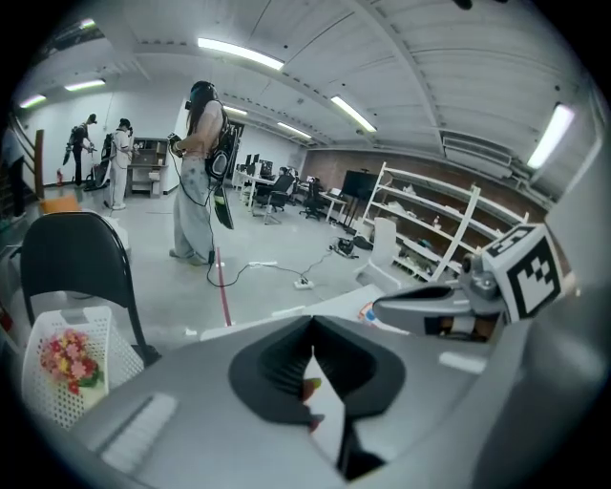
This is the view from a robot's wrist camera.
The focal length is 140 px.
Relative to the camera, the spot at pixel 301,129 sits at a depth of 4.0 m.
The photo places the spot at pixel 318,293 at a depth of 1.3 m.
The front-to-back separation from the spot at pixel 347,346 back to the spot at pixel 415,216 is 2.4 m.
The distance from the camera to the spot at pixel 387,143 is 3.3 m.
